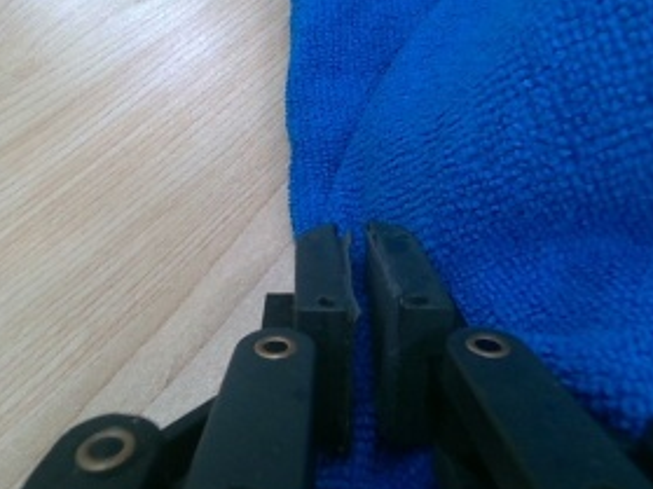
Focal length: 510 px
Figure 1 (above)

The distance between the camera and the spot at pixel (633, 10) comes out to 8.1cm.
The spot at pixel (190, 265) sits 12.5cm from the camera.
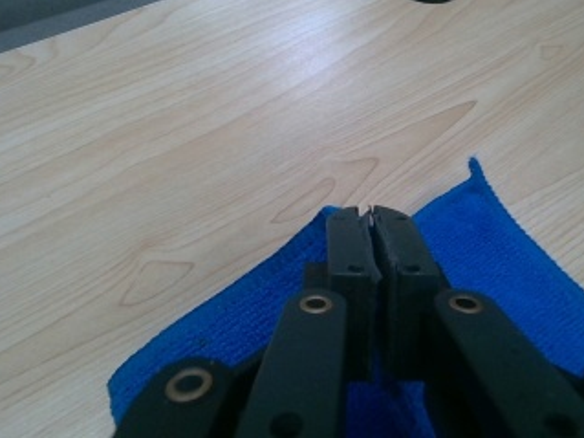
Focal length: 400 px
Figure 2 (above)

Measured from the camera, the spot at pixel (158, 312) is 16.0cm away.
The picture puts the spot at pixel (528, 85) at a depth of 21.9cm.
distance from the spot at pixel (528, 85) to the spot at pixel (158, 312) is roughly 22.9cm
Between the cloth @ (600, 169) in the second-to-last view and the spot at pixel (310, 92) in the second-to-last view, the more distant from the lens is the spot at pixel (310, 92) in the second-to-last view.
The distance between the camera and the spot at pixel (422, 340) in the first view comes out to 7.6cm.
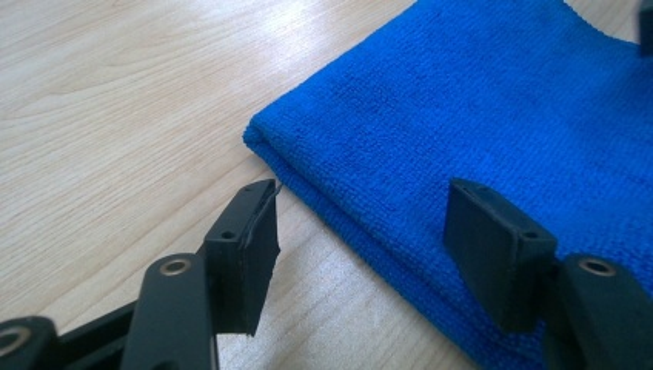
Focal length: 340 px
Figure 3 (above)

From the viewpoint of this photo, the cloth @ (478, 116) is 12.1cm away.
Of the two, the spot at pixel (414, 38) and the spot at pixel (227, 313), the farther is the spot at pixel (414, 38).
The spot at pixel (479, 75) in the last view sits 13.1cm from the camera.
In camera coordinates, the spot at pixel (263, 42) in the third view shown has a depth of 18.1cm.
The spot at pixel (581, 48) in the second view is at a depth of 23.5cm.
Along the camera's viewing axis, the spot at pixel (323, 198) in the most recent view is 12.1cm out.
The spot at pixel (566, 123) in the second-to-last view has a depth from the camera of 20.2cm.
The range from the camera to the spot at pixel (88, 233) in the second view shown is 18.0cm.
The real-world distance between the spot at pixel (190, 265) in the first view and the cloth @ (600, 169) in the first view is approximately 9.0cm.
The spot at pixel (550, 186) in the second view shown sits 18.2cm from the camera.
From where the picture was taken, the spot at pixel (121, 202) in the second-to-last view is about 18.8cm away.
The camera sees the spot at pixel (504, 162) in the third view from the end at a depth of 9.4cm.
